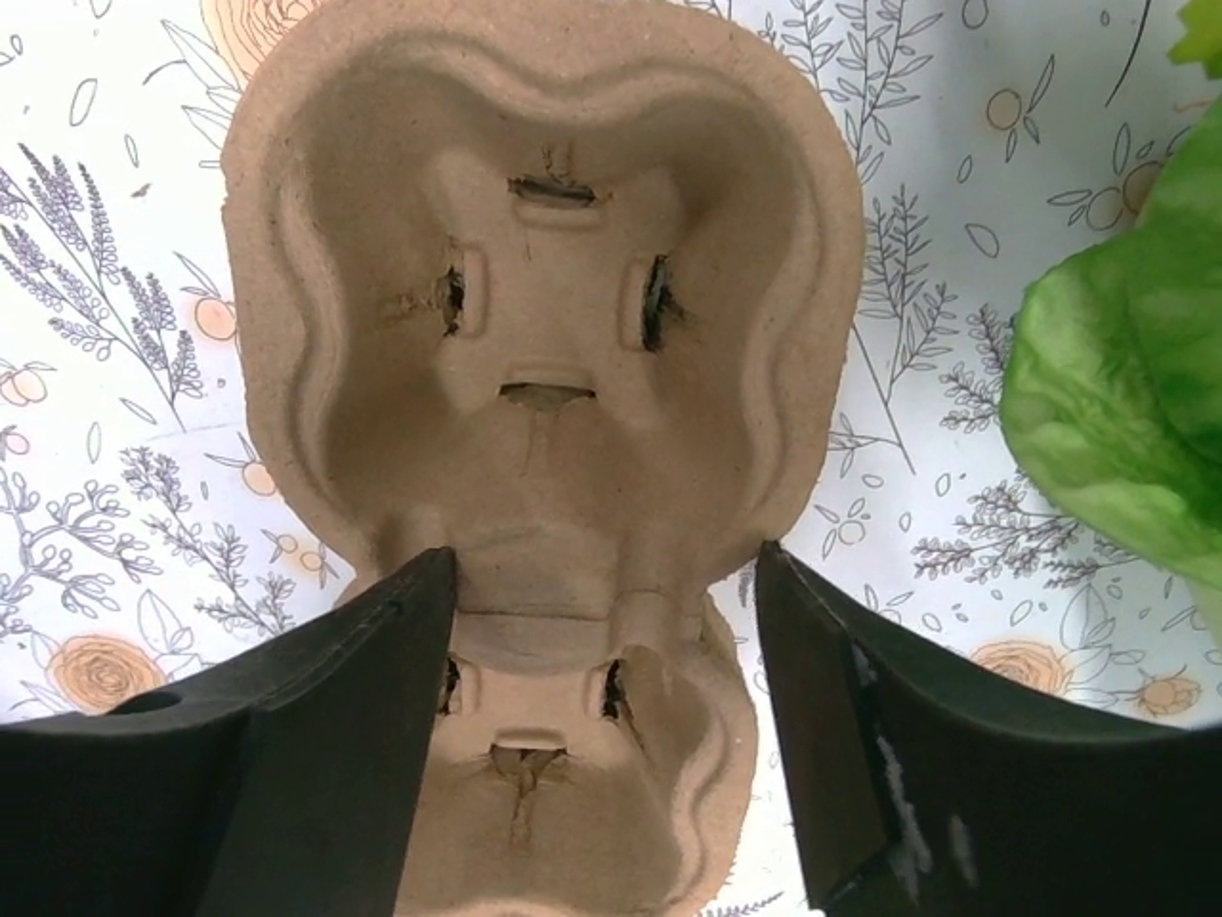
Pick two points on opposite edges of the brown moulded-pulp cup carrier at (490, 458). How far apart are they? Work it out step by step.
Actual size ≈ 10.2 cm
Edges: (262, 458), (823, 458)
Size in the image = 823 - 262 = 561 px
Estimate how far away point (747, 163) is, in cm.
12.8
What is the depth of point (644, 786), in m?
0.203
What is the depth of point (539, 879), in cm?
19.4
